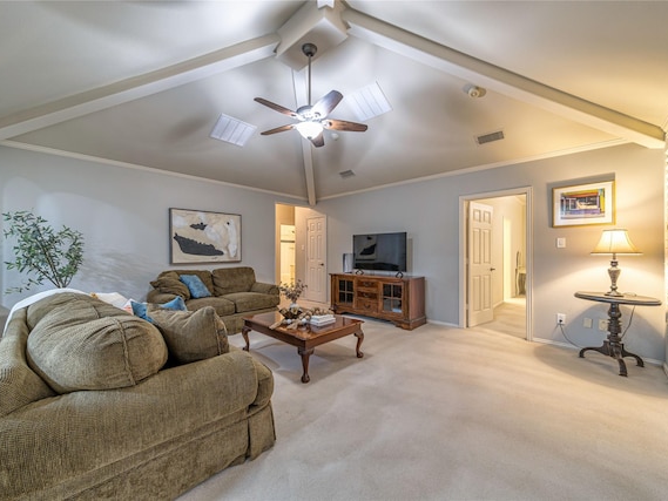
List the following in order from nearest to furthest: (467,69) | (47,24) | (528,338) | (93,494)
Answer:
(93,494) → (47,24) → (467,69) → (528,338)

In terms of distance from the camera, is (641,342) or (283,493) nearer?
(283,493)

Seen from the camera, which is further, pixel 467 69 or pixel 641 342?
pixel 641 342

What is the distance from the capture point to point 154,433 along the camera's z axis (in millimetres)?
1294

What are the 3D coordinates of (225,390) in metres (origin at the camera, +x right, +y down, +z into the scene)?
(-0.57, 0.73, 1.53)

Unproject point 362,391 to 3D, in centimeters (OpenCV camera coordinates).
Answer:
(24, 120, 252)

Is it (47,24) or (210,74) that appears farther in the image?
(210,74)

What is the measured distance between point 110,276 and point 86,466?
3653 millimetres

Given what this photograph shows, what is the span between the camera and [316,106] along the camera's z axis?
2.61 metres

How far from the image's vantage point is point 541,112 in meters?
3.22

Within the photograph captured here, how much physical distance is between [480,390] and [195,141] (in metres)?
4.52

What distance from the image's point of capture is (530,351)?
352 centimetres

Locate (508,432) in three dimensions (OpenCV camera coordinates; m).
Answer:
(1.16, 1.21, 1.99)

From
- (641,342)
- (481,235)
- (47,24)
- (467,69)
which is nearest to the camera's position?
(47,24)

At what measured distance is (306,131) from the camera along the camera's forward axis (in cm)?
279

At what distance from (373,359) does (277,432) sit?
4.96ft

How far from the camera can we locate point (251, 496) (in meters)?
1.46

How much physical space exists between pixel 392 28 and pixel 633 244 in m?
3.32

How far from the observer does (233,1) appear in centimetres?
214

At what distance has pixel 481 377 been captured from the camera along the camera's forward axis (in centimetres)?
282

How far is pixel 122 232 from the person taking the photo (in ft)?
13.6

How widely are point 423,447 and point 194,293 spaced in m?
3.63

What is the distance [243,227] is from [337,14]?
12.8 feet
